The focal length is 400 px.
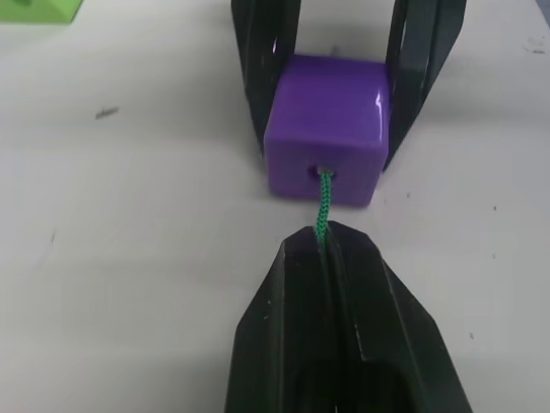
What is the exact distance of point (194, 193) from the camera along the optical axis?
11.2 cm

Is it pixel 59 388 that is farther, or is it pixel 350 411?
pixel 59 388

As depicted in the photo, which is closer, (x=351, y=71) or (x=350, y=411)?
(x=350, y=411)

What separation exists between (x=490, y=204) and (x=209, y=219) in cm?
7.8

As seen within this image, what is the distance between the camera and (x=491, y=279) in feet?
0.32

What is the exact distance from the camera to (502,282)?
0.317 feet

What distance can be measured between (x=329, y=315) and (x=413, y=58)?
0.07m

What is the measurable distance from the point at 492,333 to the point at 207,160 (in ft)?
0.28

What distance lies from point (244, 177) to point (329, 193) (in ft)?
0.09

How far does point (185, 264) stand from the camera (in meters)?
0.10

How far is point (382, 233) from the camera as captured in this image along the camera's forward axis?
105 mm

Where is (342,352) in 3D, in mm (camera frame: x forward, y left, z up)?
(63, -11, -23)

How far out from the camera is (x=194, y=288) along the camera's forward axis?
0.10 metres

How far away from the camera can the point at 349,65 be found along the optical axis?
101mm

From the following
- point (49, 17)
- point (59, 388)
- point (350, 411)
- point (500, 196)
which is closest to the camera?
point (350, 411)

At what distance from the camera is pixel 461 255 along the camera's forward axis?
10.1cm

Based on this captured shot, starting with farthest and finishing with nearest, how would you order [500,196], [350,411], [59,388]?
[500,196] → [59,388] → [350,411]

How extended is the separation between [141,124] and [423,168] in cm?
8.8

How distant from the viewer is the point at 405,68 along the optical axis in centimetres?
9.6

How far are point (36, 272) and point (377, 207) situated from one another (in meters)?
0.09

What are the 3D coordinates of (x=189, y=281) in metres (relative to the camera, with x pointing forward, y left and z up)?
(0.098, 0.021, -0.018)

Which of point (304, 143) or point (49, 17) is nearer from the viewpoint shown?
point (304, 143)

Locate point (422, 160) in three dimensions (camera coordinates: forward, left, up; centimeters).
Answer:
(11.7, -4.4, 1.4)
